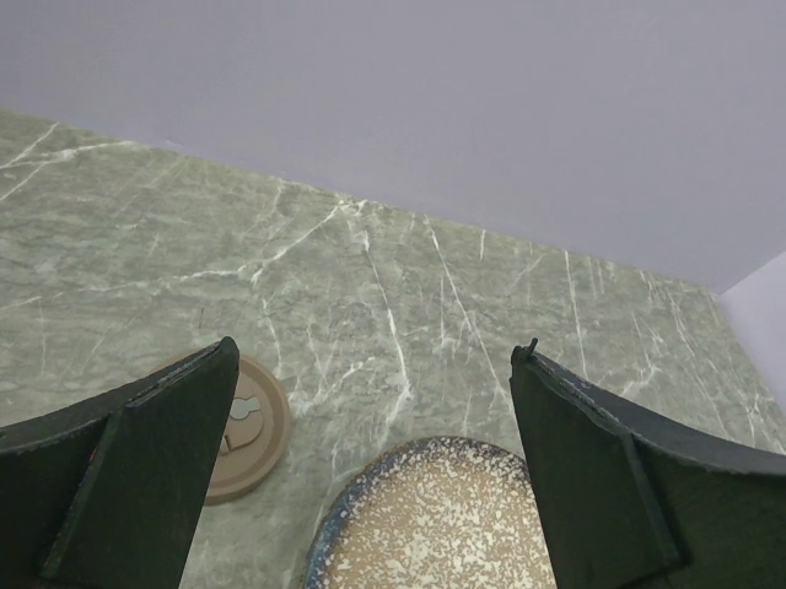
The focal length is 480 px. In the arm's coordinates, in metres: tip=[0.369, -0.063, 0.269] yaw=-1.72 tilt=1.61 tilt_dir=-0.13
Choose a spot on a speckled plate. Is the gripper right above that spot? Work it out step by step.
Speckled plate: at (440, 514)
Spot straight below the gripper: (232, 552)
Offset right in the image ≈ 0.156 m
Offset up in the image ≈ 0.045 m
Image right, in the arm's axes = (cos(yaw), sin(yaw)) = (cos(-1.72), sin(-1.72)) = (-0.149, -0.989)
Image up, in the arm's axes = (-sin(yaw), cos(yaw)) = (0.989, -0.149)
Move = offset right × image right + offset up × image up = 0.156 × (-0.149, -0.989) + 0.045 × (0.989, -0.149) = (0.021, -0.161) m
Goal = tip + move = (0.369, -0.063) + (0.021, -0.161) = (0.390, -0.224) m
Length of the move = √(0.021² + (-0.161)²) = 0.162 m
Lined up (within 0.02 m)? 0.162 ≥ 0.02, so no
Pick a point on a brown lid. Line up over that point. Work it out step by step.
Brown lid: at (260, 417)
Spot straight below the gripper: (232, 552)
Offset right in the image ≈ -0.002 m
Offset up in the image ≈ 0.091 m
Image right, in the arm's axes = (cos(yaw), sin(yaw)) = (cos(-1.72), sin(-1.72)) = (-0.149, -0.989)
Image up, in the arm's axes = (-sin(yaw), cos(yaw)) = (0.989, -0.149)
Move = offset right × image right + offset up × image up = -0.002 × (-0.149, -0.989) + 0.091 × (0.989, -0.149) = (0.090, -0.012) m
Goal = tip + move = (0.369, -0.063) + (0.090, -0.012) = (0.459, -0.075) m
Length of the move = √(0.090² + (-0.012)²) = 0.091 m
Lined up to begin with (within 0.02 m)? 0.091 ≥ 0.02, so no
